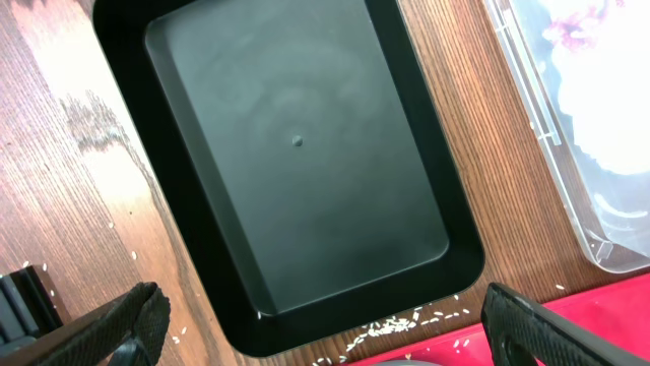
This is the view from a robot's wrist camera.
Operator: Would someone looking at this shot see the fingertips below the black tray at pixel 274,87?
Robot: Yes.
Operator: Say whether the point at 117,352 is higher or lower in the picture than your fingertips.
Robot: The point at 117,352 is lower in the picture.
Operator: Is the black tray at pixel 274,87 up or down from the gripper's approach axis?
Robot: Go up.
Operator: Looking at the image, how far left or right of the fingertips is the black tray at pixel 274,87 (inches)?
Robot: 1.5 inches left or so.
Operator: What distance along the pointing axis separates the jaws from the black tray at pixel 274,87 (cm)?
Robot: That'd be 18.8 centimetres.
